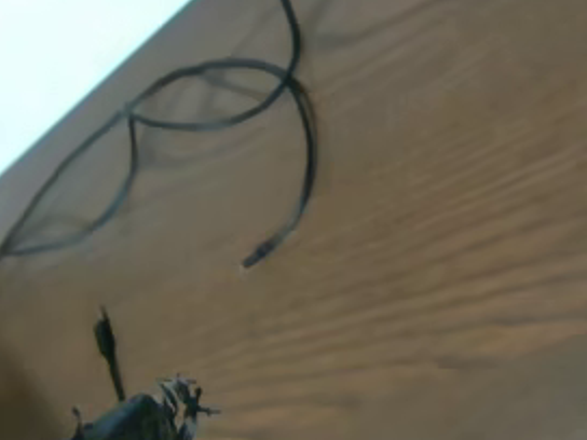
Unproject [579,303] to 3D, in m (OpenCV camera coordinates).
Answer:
(0.140, 0.041, 0.327)

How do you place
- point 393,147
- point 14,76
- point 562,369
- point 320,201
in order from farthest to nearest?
point 14,76 → point 320,201 → point 393,147 → point 562,369

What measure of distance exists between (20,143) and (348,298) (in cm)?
47.6

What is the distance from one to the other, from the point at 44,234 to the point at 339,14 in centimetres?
40.9

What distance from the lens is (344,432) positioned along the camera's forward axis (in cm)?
43.2

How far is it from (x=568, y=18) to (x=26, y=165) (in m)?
0.601

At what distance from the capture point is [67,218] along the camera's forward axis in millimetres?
706

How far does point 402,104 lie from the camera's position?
42.1 centimetres

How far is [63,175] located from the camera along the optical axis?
72.2 centimetres

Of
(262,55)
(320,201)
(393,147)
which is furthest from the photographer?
(262,55)

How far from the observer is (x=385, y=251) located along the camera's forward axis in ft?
1.383

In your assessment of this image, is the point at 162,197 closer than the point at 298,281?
No

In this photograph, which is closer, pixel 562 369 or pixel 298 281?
pixel 562 369

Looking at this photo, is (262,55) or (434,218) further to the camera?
(262,55)

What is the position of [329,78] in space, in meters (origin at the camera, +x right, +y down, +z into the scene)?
(0.025, -0.094, 0.469)

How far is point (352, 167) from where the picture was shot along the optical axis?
0.447m

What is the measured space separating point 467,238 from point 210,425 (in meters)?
0.253

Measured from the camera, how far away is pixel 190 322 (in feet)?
1.822

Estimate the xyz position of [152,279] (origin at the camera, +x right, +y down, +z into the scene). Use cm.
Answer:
(-10.9, 4.7, 59.7)

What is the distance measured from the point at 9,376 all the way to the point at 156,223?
277mm

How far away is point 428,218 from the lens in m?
0.400

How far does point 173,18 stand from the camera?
24.08 inches

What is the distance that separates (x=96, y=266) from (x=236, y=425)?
0.752 feet
